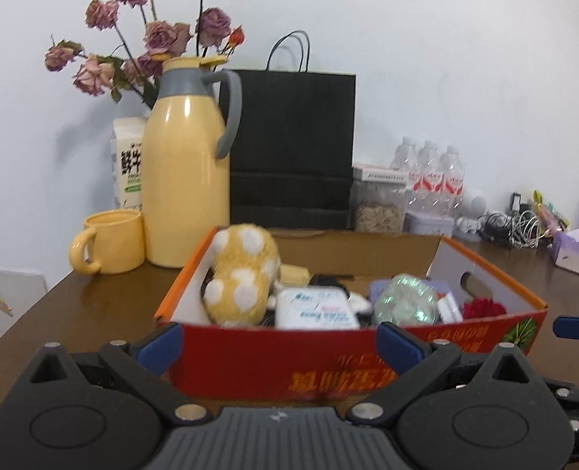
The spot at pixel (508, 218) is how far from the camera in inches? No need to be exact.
The photo places the spot at pixel (508, 218) at a depth of 26 inches.
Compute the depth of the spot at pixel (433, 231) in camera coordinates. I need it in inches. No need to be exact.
The photo places the spot at pixel (433, 231) at a depth of 23 inches.
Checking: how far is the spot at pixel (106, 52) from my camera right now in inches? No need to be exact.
The estimated depth of the spot at pixel (106, 52) from the camera is 21 inches.
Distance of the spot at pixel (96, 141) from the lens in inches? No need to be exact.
The estimated depth of the spot at pixel (96, 141) from the camera is 23 inches.
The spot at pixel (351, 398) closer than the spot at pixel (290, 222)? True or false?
True
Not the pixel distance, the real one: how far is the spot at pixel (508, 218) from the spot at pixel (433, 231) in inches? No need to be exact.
From the spot at pixel (508, 218) to the spot at pixel (433, 231) it is 12 inches.
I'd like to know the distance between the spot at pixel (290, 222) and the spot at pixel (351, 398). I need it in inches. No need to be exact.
The distance separating the spot at pixel (290, 222) and the spot at pixel (351, 398) is roughly 16 inches.
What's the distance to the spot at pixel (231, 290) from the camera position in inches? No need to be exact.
The photo places the spot at pixel (231, 290) at a depth of 10 inches.
